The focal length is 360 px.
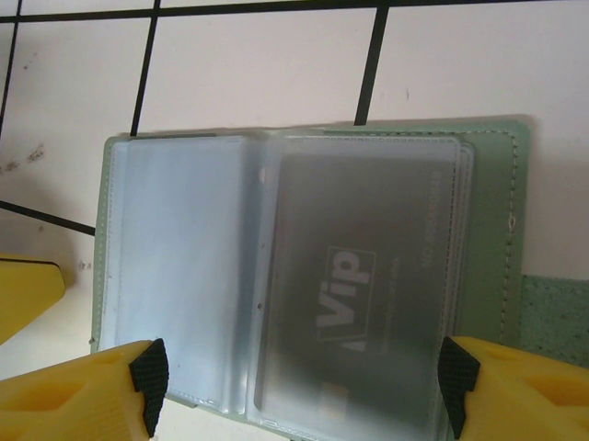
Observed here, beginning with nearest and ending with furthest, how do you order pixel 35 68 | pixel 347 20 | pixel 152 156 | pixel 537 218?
pixel 537 218, pixel 347 20, pixel 152 156, pixel 35 68

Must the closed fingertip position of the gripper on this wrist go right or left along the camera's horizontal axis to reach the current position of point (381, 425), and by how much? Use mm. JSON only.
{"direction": "right", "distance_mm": 24}

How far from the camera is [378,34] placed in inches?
4.61

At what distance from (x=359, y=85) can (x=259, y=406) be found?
0.11 meters

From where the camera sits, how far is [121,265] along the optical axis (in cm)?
15.4

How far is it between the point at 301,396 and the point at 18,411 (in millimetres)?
78

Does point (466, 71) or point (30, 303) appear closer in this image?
point (466, 71)

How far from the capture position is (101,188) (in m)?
0.16

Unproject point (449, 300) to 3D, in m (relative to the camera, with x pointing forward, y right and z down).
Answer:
(0.102, 0.044, 0.022)

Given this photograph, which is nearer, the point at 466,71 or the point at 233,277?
the point at 466,71

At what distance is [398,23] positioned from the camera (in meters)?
0.12

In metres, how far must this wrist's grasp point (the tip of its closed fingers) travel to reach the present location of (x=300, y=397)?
0.03

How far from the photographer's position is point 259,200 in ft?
0.41

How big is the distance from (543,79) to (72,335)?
20.6 cm

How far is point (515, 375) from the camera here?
6.9 cm

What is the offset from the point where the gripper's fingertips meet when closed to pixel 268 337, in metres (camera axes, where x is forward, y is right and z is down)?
(0.029, -0.011, 0.004)

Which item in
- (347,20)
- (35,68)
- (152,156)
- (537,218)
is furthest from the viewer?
(35,68)

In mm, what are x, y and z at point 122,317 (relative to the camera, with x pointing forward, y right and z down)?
(153, -72, 39)

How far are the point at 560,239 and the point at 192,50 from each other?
14.4cm

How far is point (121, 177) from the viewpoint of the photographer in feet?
0.51

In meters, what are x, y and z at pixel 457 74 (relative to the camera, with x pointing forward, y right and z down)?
(0.107, 0.049, -0.045)

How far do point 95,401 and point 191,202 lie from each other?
0.08 meters

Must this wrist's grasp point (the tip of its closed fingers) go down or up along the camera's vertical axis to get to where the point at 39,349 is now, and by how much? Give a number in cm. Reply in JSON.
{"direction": "down", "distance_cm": 2.7}

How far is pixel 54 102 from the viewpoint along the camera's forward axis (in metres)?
0.18

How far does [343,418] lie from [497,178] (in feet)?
0.28

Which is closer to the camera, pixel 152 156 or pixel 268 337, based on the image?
pixel 268 337

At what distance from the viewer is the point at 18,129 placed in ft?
0.62
